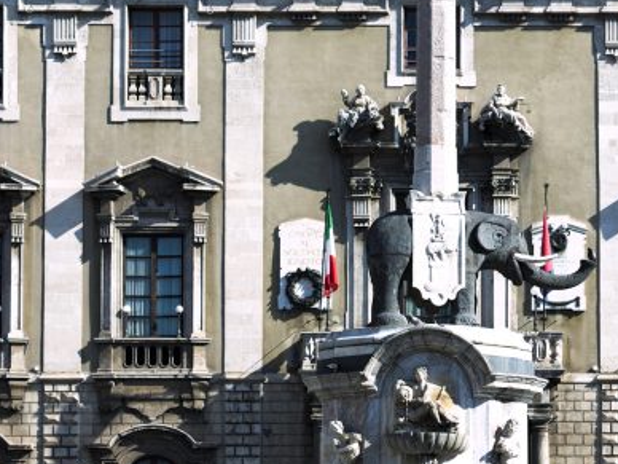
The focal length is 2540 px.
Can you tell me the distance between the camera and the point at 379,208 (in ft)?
161

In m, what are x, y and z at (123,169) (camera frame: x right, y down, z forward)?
(-3.57, -1.20, 49.18)

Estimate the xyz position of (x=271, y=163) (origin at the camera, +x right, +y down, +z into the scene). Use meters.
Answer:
(-0.73, -1.33, 49.47)

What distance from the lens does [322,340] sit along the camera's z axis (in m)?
31.0

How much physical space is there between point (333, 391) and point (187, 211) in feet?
63.7

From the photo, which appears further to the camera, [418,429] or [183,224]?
[183,224]

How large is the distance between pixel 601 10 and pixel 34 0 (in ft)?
36.3

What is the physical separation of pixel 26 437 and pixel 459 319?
19671 mm

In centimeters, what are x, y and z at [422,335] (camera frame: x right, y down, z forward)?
(134, 122, 2981)

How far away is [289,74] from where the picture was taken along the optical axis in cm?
4967

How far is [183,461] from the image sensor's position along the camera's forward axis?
48.9m

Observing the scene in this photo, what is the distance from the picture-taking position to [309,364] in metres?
47.1

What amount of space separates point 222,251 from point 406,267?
18.3 meters

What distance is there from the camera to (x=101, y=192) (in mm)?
49318

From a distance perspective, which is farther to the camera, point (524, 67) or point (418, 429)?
point (524, 67)

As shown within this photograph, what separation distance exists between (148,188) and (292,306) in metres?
3.64

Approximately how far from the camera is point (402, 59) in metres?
49.6

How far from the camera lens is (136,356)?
4907 cm

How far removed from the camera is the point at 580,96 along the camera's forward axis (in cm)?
4938

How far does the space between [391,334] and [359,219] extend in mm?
19091

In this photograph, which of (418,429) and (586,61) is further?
(586,61)
